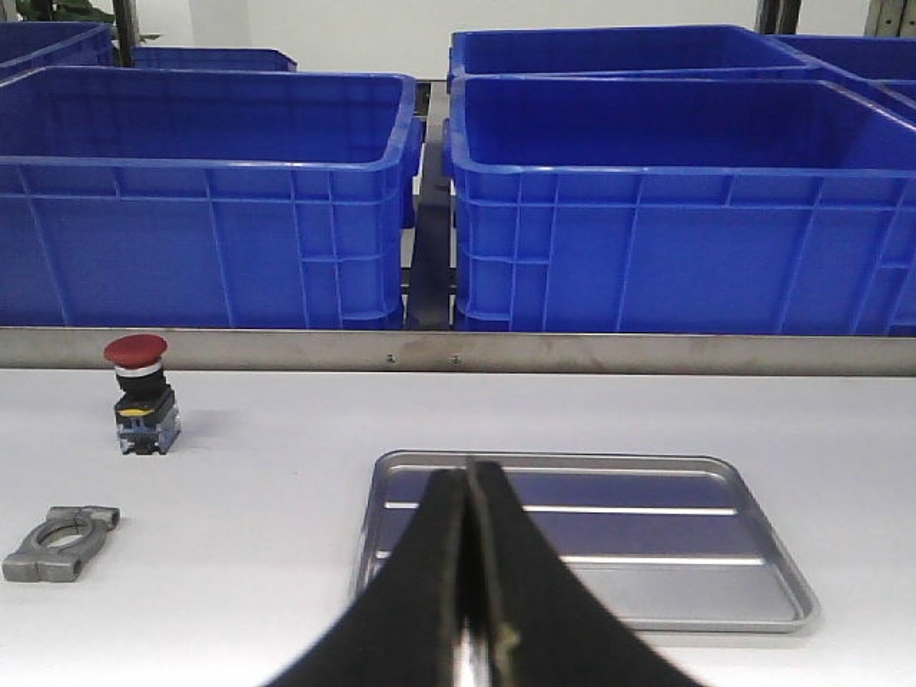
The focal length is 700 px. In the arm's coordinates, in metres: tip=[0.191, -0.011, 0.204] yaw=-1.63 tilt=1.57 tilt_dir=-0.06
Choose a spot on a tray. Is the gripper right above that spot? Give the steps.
Tray: pixel (580, 543)
Where the gripper would land: below the picture
Error right in the picture ≈ 0.070 m
Error up in the picture ≈ 0.241 m
Picture right, in the arm's axes = (cos(yaw), sin(yaw)) = (cos(-1.63), sin(-1.63)) = (-0.059, -0.998)
Picture up, in the arm's axes = (-sin(yaw), cos(yaw)) = (0.998, -0.059)
Move = error right · picture right + error up · picture up = 0.070 · (-0.059, -0.998) + 0.241 · (0.998, -0.059) = (0.236, -0.084) m
Goal = tip + move = (0.191, -0.011) + (0.236, -0.084) = (0.427, -0.095) m
Distance to move = √(0.236² + (-0.084)²) = 0.251 m
Lined up (within 0.02 m)? 0.251 ≥ 0.02, so no
